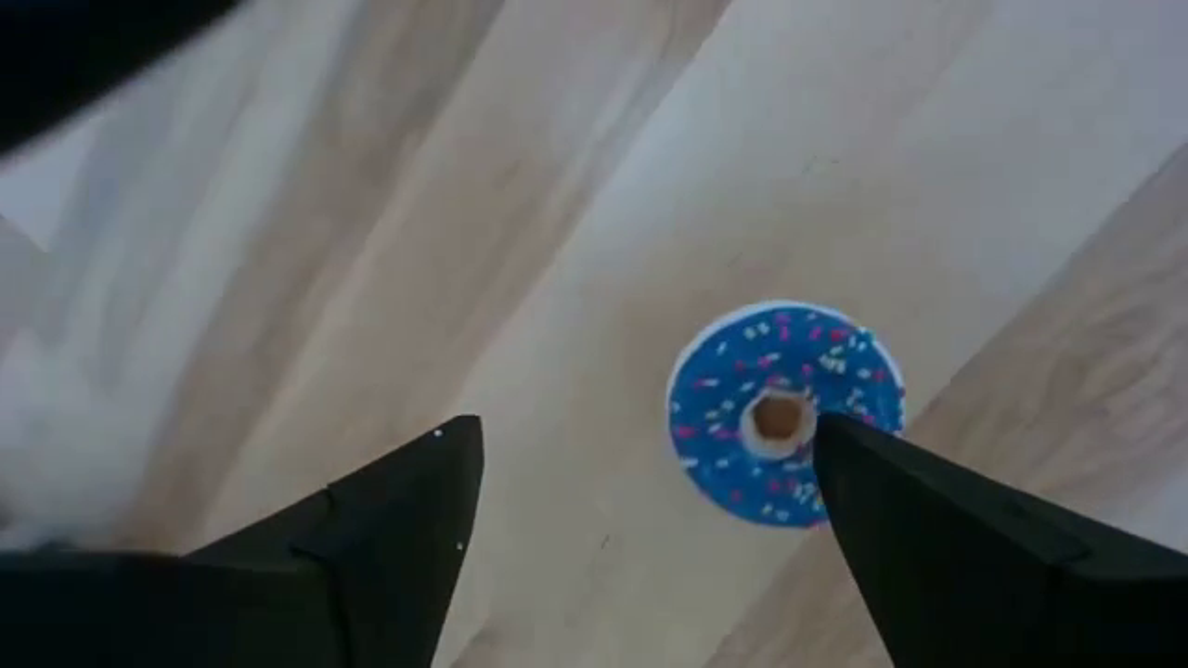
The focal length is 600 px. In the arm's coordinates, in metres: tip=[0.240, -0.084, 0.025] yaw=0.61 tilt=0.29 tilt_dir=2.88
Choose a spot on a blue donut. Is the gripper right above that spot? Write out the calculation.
Blue donut: at (789, 346)
Where the gripper would land: (664, 421)
Gap right in the image ≈ 0.025 m
Gap up in the image ≈ 0.017 m
Image right, in the arm's axes = (cos(yaw), sin(yaw)) = (cos(0.61), sin(0.61)) = (0.820, 0.573)
Image up, in the arm's axes = (-sin(yaw), cos(yaw)) = (-0.573, 0.820)
Move = gap right × image right + gap up × image up = 0.025 × (0.820, 0.573) + 0.017 × (-0.573, 0.820) = (0.011, 0.028) m
Goal = tip + move = (0.240, -0.084) + (0.011, 0.028) = (0.251, -0.056) m
Length of the move = √(0.011² + 0.028²) = 0.030 m
Lined up (within 0.02 m)? 0.030 ≥ 0.02, so no
